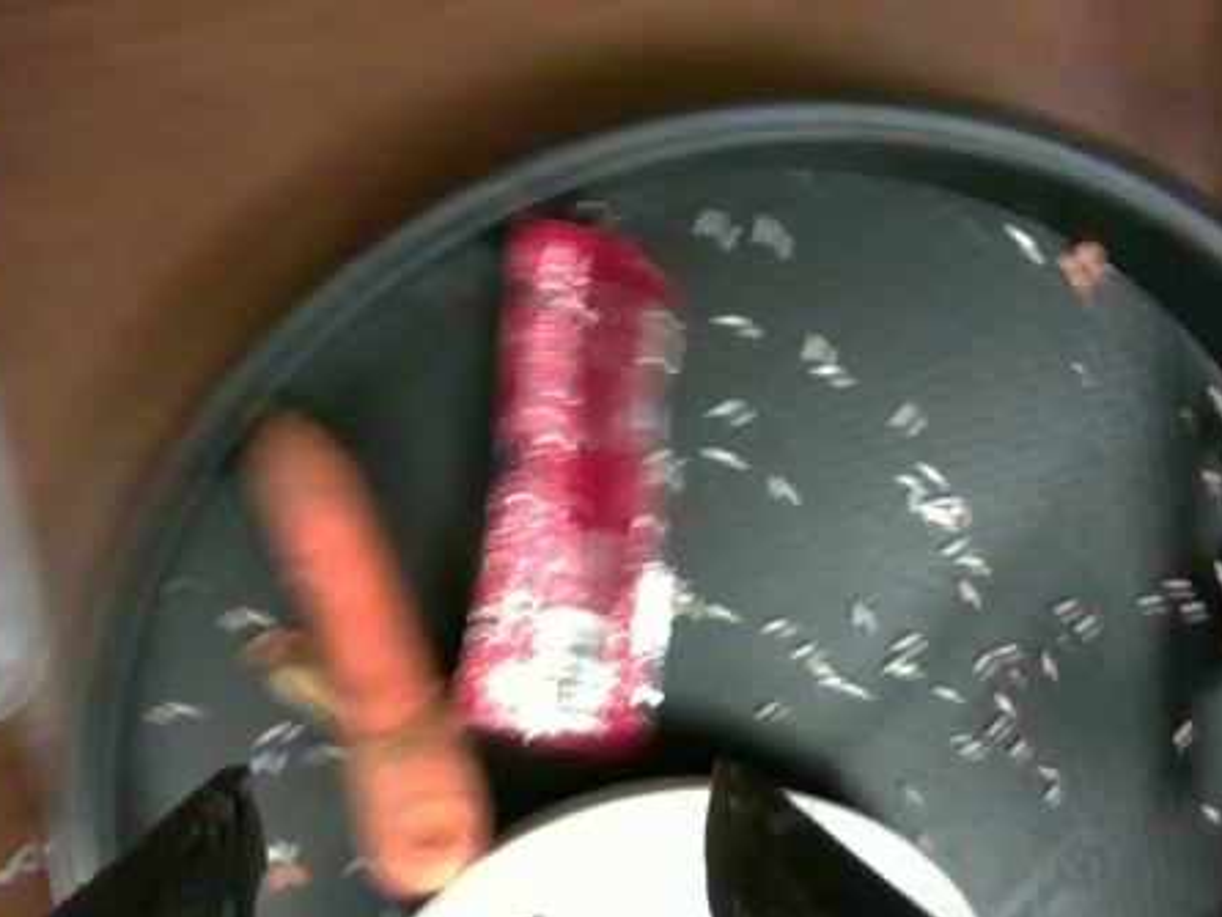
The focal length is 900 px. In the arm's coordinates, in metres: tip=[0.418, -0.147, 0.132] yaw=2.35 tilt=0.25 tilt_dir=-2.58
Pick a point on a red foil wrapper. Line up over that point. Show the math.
Red foil wrapper: pixel (569, 481)
Going straight down, the gripper lands at: (459, 514)
Gap right in the image ≈ 0.025 m
Gap up in the image ≈ 0.011 m
Image right, in the arm's axes = (cos(yaw), sin(yaw)) = (cos(2.35), sin(2.35)) = (-0.703, 0.711)
Image up, in the arm's axes = (-sin(yaw), cos(yaw)) = (-0.711, -0.703)
Move = gap right × image right + gap up × image up = 0.025 × (-0.703, 0.711) + 0.011 × (-0.711, -0.703) = (-0.025, 0.010) m
Target = tip + move = (0.418, -0.147) + (-0.025, 0.010) = (0.393, -0.137) m
Length of the move = √((-0.025)² + 0.010²) = 0.027 m
Lined up to begin with (within 0.02 m)? 0.027 ≥ 0.02, so no
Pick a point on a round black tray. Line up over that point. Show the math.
Round black tray: pixel (984, 358)
Going straight down, the gripper lands at: (459, 514)
Gap right in the image ≈ 0.133 m
Gap up in the image ≈ 0.040 m
Image right, in the arm's axes = (cos(yaw), sin(yaw)) = (cos(2.35), sin(2.35)) = (-0.703, 0.711)
Image up, in the arm's axes = (-sin(yaw), cos(yaw)) = (-0.711, -0.703)
Move = gap right × image right + gap up × image up = 0.133 × (-0.703, 0.711) + 0.040 × (-0.711, -0.703) = (-0.122, 0.066) m
Target = tip + move = (0.418, -0.147) + (-0.122, 0.066) = (0.296, -0.081) m
Length of the move = √((-0.122)² + 0.066²) = 0.139 m
Lined up to begin with (within 0.02 m)? 0.139 ≥ 0.02, so no
